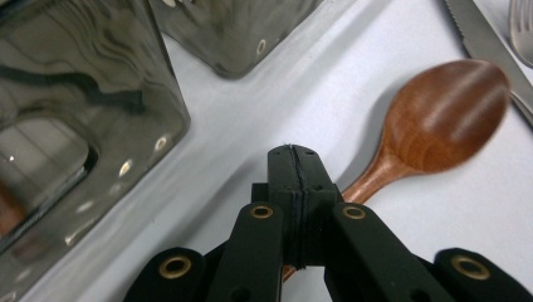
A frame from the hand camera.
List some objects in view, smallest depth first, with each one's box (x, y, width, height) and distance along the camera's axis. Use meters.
1. clear plastic container: [0, 0, 190, 301], 0.066 m
2. clear plastic container: [151, 0, 171, 78], 0.107 m
3. brown wooden spoon: [342, 59, 168, 145], 0.117 m
4. silver knife: [445, 0, 88, 126], 0.146 m

